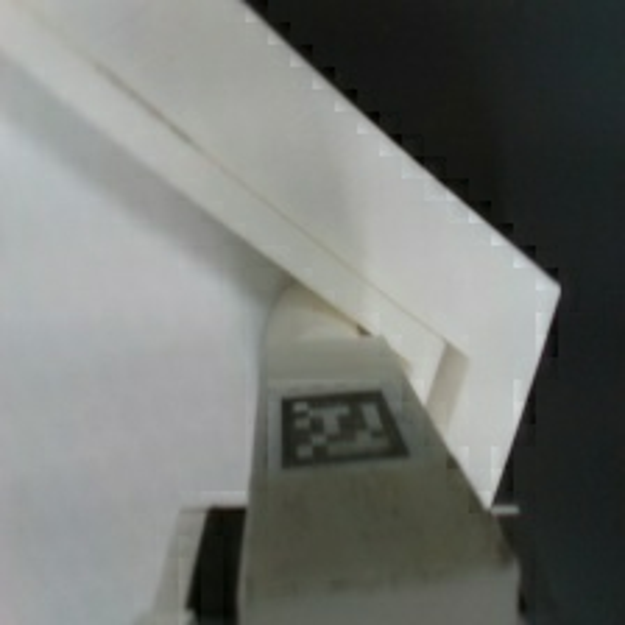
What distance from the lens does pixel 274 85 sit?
0.335ft

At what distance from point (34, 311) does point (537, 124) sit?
154mm

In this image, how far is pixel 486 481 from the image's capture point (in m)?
0.131

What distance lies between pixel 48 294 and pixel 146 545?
0.177 feet

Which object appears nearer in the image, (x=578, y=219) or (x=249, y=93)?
(x=249, y=93)

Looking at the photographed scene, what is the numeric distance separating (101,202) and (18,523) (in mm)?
66

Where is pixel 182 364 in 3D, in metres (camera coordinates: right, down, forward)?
(-0.041, 0.010, 0.136)

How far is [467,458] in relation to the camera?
5.08 inches

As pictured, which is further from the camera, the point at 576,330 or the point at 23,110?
the point at 576,330

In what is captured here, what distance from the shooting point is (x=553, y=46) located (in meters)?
0.135

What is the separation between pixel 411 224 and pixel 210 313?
62 millimetres

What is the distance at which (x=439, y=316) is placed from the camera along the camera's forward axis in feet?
0.390

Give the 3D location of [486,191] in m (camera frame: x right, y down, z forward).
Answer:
(0.054, -0.021, 0.141)

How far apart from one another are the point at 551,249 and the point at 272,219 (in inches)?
3.84

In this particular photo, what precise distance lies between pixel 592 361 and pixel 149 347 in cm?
15.1

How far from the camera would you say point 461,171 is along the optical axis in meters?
0.139

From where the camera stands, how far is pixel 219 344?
13.7cm

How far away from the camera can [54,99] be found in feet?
0.387

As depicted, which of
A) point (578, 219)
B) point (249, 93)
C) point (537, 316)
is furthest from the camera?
point (578, 219)

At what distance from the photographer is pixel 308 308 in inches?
4.36

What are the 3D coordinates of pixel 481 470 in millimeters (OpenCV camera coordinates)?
(48, 27, 130)

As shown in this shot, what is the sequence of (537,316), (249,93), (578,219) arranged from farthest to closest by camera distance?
(578,219) → (537,316) → (249,93)

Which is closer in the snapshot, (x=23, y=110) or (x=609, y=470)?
(x=23, y=110)
